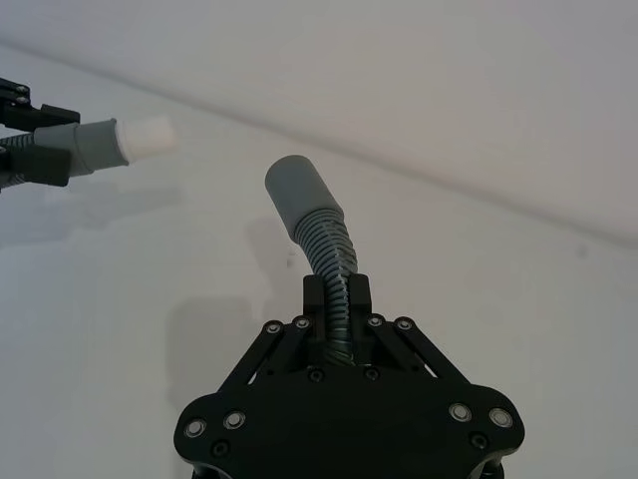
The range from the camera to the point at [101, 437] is 195 mm.
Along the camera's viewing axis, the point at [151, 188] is 309 mm out.
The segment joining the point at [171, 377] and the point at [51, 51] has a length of 399 mm.
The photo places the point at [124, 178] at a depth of 312 mm.
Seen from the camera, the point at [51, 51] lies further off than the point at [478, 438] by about 321 mm.
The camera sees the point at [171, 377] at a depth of 218 mm.
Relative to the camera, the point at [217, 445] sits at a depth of 95 mm.
